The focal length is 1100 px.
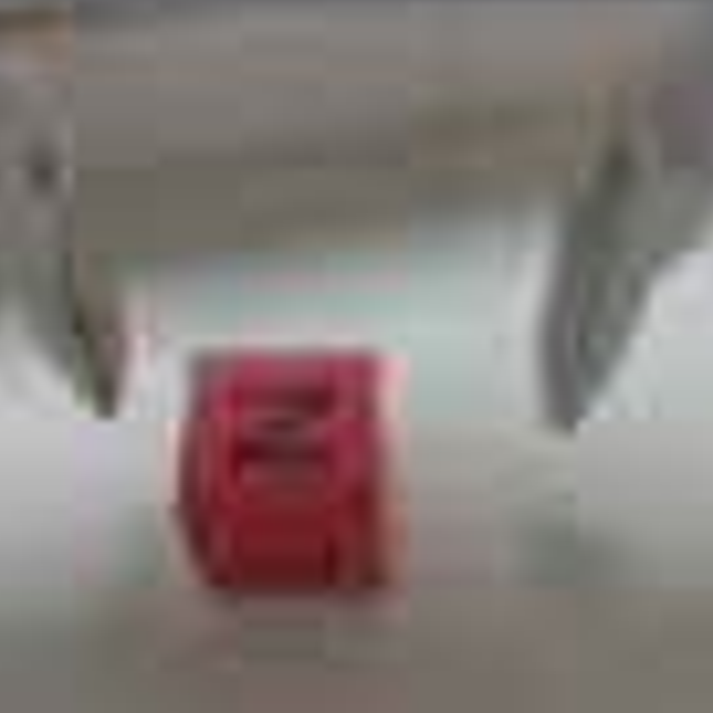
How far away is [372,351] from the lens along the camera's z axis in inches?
7.65

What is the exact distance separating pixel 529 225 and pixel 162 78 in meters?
0.091

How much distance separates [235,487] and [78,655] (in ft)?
0.173

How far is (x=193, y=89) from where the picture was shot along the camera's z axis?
256 mm

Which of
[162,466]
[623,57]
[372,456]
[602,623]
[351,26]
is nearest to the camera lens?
[372,456]

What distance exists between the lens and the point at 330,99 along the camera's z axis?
0.266 meters

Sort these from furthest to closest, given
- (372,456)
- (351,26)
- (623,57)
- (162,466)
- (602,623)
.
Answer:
1. (623,57)
2. (351,26)
3. (162,466)
4. (602,623)
5. (372,456)

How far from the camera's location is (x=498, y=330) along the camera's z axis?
9.51 inches

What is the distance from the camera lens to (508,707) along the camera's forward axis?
0.196 metres

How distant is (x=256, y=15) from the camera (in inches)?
9.51

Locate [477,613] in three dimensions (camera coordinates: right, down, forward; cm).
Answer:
(2.2, 4.8, 20.5)

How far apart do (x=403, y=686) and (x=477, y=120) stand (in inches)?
5.69

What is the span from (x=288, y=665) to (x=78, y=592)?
4.4 centimetres

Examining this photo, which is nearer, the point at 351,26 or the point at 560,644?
the point at 560,644

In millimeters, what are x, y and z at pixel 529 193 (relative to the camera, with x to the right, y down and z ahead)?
(41, -39, 264)

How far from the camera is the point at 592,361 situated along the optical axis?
207 mm

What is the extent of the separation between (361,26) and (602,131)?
0.067 m

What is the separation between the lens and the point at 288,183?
0.885 feet

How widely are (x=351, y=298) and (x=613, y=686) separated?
10.0 cm

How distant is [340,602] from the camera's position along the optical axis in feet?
0.682

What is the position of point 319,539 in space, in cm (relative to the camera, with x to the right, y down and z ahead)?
(-0.6, 3.1, 18.8)

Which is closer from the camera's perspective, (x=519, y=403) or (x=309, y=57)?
(x=519, y=403)

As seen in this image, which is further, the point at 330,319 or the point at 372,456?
the point at 330,319
